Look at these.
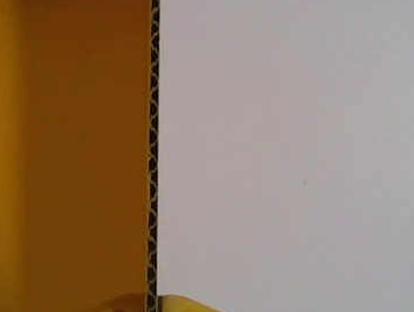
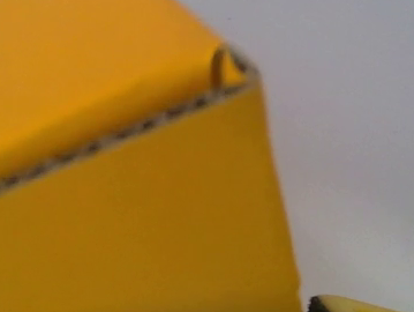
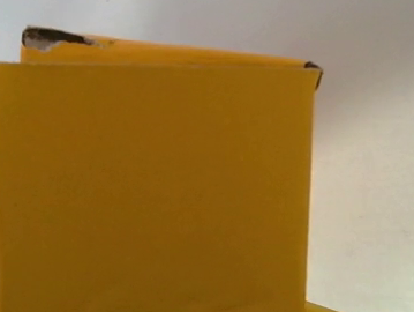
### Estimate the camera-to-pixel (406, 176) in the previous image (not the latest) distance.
It's roughly 24.7 centimeters from the lens.

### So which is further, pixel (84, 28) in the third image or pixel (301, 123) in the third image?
Pixel (84, 28) in the third image, by depth.

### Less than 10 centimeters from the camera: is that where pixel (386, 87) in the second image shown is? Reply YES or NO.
NO

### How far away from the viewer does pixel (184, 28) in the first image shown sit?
The depth is 47.9 centimeters.

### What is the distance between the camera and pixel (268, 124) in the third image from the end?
Roughly 47.7 centimeters.

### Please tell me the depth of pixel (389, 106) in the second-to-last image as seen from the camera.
About 26.0 centimeters.

